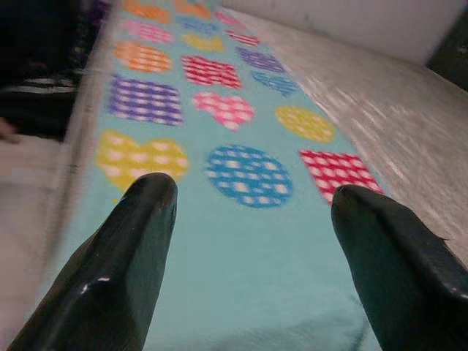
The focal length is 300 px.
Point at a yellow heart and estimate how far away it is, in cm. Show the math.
Location: (124, 161)
Endpoints: (96, 157), (186, 171)
Size in pixels = sqrt((186 - 96)^2 + (171 - 157)^2) = 91 px
Real size ≈ 11.2 cm
Depth = focal length * real size / size in pixels = 300 * 11.2 / 91 = 36.9 cm
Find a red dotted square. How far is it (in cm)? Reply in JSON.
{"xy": [332, 170], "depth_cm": 52.1}
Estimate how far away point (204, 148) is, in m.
0.451
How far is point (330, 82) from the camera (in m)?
0.917
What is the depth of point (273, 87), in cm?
72.9
